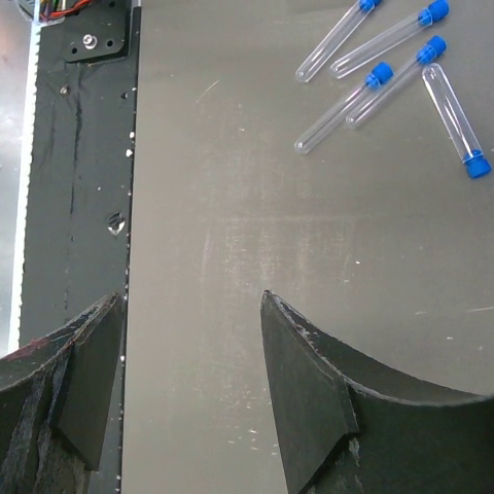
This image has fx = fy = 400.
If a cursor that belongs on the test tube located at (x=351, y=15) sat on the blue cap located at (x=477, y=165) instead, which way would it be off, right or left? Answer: right
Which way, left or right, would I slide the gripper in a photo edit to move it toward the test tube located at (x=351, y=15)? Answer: right
